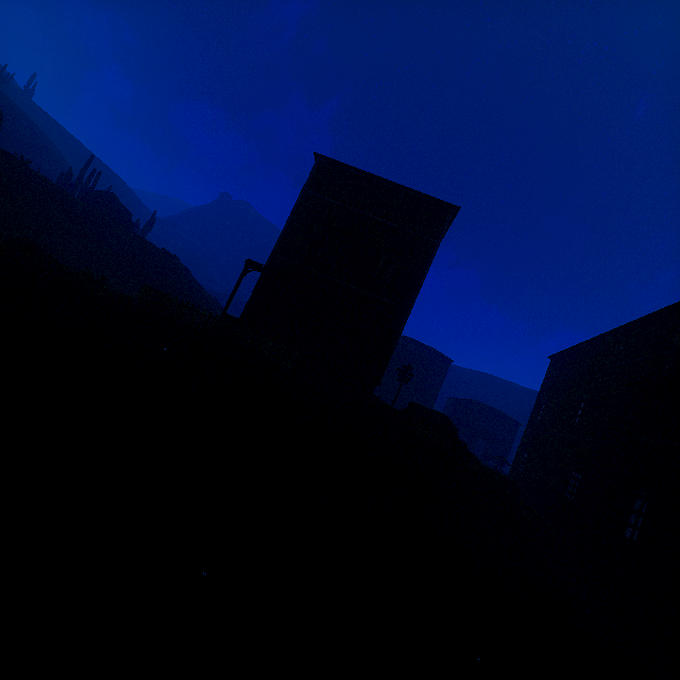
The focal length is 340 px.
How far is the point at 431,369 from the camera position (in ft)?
148

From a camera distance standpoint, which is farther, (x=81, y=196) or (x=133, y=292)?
(x=81, y=196)

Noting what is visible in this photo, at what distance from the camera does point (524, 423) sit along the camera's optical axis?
76188mm

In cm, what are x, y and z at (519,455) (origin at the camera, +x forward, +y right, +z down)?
(2538, 1336, 860)

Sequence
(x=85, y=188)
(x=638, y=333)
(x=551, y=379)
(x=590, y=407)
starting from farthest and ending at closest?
(x=85, y=188) → (x=551, y=379) → (x=590, y=407) → (x=638, y=333)

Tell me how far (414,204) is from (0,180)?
24.9 metres

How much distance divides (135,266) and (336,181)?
65.2ft

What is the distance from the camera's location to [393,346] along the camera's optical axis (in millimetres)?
17312

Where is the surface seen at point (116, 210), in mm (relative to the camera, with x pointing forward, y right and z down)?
(34688, -22818, -13170)

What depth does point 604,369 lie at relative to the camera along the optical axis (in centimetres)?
1808

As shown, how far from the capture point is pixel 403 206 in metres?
18.3

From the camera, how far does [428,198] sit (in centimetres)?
1827

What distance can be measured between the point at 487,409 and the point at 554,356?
21585 mm

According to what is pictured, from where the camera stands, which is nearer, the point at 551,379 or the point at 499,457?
the point at 551,379

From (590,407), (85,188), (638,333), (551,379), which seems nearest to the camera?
(638,333)

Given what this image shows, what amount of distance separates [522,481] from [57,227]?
3602 cm

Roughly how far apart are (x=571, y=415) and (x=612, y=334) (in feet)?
16.7

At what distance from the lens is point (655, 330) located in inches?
591

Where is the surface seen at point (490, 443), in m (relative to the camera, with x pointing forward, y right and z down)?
(43.97, 19.44, 13.40)

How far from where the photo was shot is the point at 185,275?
115 ft

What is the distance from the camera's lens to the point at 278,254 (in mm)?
18328

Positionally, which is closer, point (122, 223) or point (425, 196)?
point (425, 196)

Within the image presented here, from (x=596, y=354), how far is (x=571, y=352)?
13.3 ft
